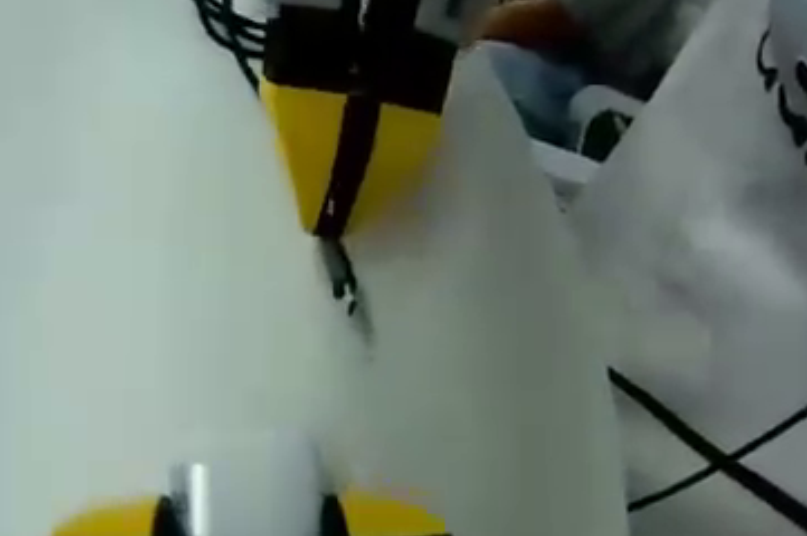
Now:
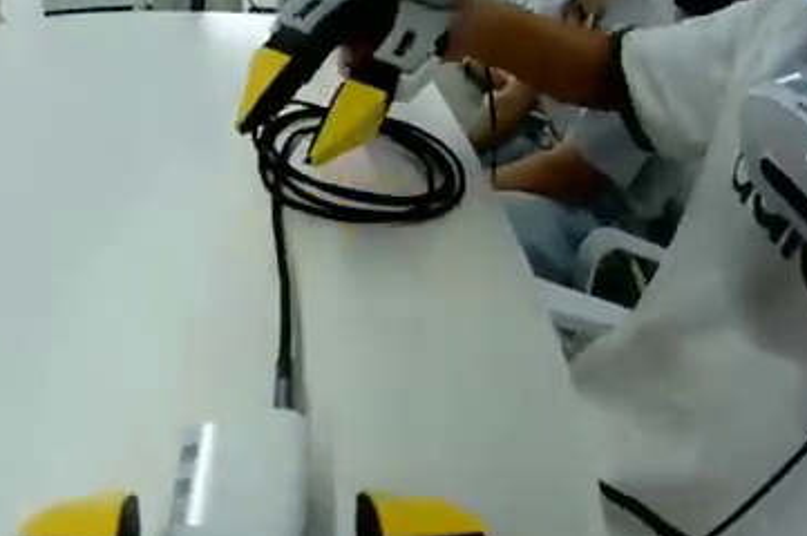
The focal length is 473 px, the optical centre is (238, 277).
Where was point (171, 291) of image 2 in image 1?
[144, 216]
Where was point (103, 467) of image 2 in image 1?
[111, 450]
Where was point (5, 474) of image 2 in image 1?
[10, 476]
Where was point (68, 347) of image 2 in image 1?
[41, 309]
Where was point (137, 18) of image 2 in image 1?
out of view
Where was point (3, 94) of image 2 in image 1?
out of view
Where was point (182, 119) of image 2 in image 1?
out of view
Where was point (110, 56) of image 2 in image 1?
out of view
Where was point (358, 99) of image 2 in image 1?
moved
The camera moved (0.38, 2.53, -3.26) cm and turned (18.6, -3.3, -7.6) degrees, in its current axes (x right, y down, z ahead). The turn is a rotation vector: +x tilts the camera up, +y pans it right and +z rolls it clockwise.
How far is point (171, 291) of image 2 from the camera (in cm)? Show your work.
Same point in image 1: (144, 216)
Lens distortion: small
Corrected for the turn = (144, 216) rotated by (-18.6, 3.3, 7.6) degrees = (170, 360)
Disparity in y = 360 - 291 = 69 px
Pixels from centre = 360 - 277 = 83 px
Depth = (focal length * move down - pixels from centre * move ahead) / disparity = (473 * 2.53 - 83 * (-3.26)) / 69 = (1196.69 - (-270.58)) / 69 = 1467.27 / 69 = 21.3 cm
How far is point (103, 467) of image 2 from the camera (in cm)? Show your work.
Same point in image 1: (111, 450)
Lens distortion: too large to triangulate
Depth by eye ≈ 15.1 cm
